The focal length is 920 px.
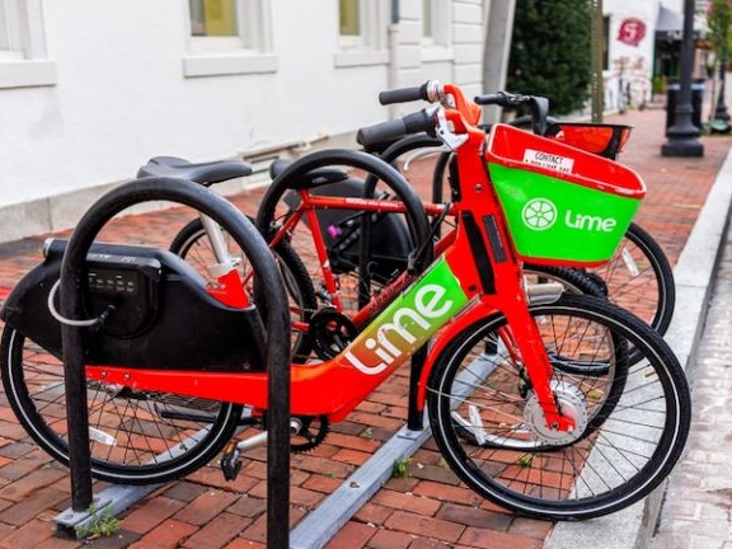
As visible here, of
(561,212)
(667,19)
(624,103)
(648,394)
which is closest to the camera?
(561,212)

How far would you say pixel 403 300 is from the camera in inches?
119

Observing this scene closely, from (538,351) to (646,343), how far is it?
0.34m

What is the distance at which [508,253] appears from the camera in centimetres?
293

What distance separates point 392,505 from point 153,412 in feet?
3.35

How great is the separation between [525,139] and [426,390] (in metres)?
0.89

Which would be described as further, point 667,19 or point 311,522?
point 667,19

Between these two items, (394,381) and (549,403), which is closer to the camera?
(549,403)

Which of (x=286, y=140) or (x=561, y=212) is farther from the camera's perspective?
(x=286, y=140)

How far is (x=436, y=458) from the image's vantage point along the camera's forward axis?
353 cm

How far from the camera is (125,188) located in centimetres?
262

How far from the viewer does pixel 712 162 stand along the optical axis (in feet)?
44.9

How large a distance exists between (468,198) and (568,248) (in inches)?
13.9

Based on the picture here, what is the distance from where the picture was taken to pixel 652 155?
1461cm

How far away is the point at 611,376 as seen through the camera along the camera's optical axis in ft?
10.6

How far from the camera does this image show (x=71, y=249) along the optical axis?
2723 mm

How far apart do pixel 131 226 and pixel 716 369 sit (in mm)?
4995

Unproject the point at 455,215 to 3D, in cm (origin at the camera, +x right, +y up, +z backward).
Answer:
(29, 19, -302)

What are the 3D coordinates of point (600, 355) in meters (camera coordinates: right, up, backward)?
(0.85, -0.29, -3.31)

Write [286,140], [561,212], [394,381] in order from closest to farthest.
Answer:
[561,212] < [394,381] < [286,140]

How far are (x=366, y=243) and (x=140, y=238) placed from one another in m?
3.94

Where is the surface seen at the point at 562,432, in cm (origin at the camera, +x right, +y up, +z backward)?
(65, -52, -305)

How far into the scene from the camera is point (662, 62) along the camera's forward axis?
5160 centimetres
